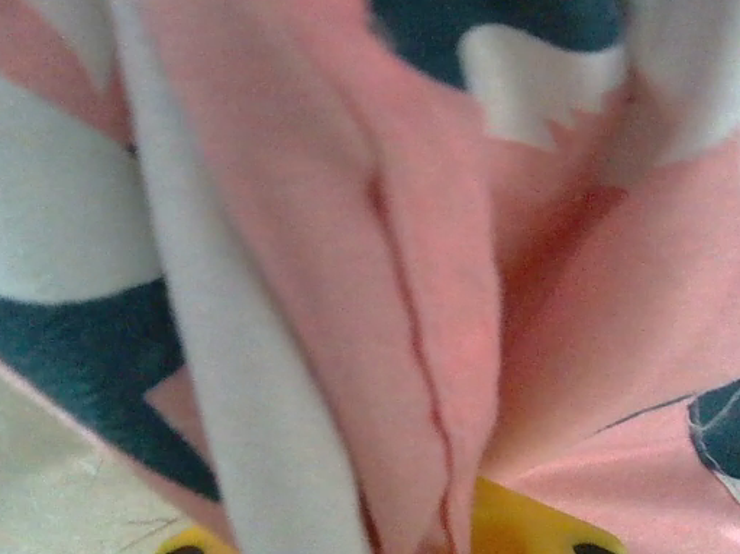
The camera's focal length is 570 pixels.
Q1. So which is further, the spot at (530, 427) or the spot at (110, 248)?
(a) the spot at (530, 427)
(b) the spot at (110, 248)
A1. (a)

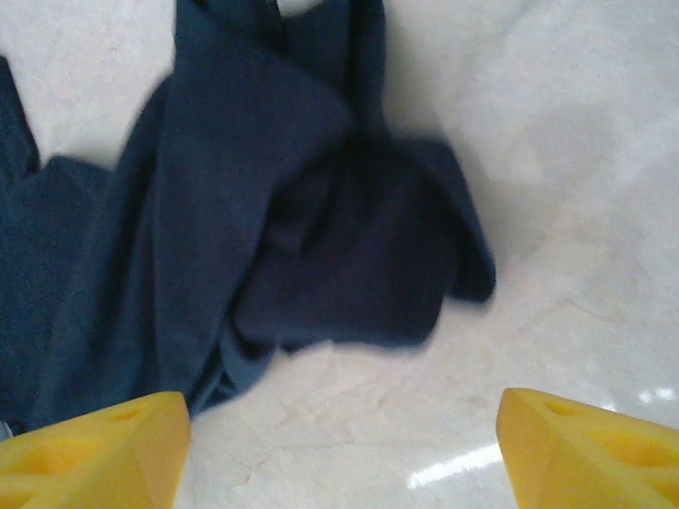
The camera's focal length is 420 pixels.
Q2. So which is further, the spot at (368, 281) or the spot at (91, 388)?
(a) the spot at (91, 388)
(b) the spot at (368, 281)
A2. (a)

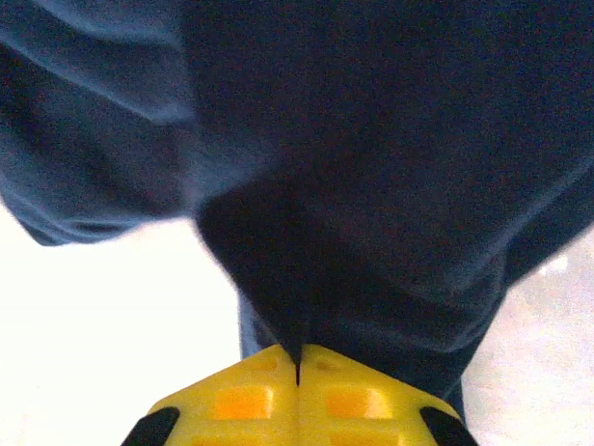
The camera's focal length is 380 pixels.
Q3. So which is further, the spot at (333, 260) or the spot at (61, 437)?
(a) the spot at (333, 260)
(b) the spot at (61, 437)
A3. (b)

